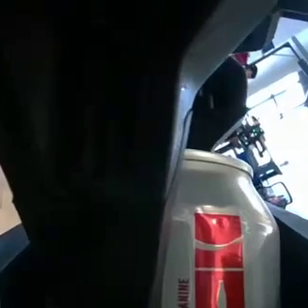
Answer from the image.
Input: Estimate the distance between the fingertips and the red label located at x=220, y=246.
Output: 3.8 cm
